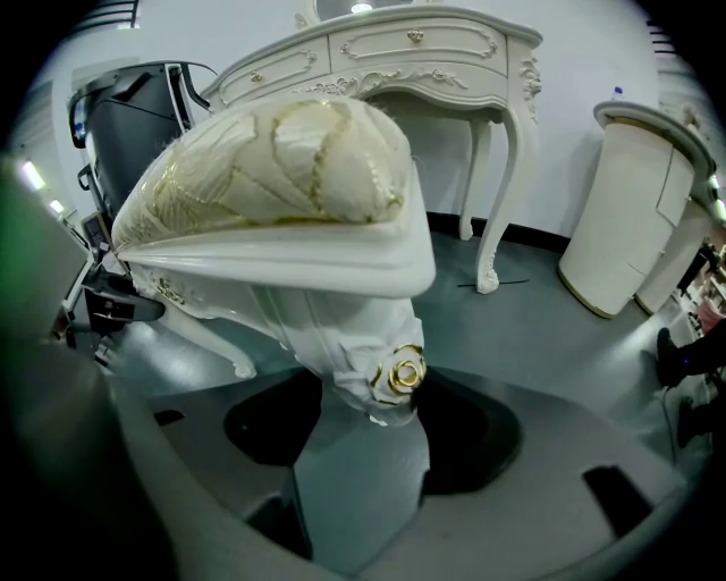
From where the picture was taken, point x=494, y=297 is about 47.8 cm away.
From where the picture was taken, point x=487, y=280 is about 49.8 cm away.
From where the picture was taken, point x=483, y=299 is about 48.3 cm away.
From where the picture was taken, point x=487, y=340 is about 39.7 cm away.
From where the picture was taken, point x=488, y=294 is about 49.1 cm away.
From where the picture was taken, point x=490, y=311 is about 45.2 cm away.
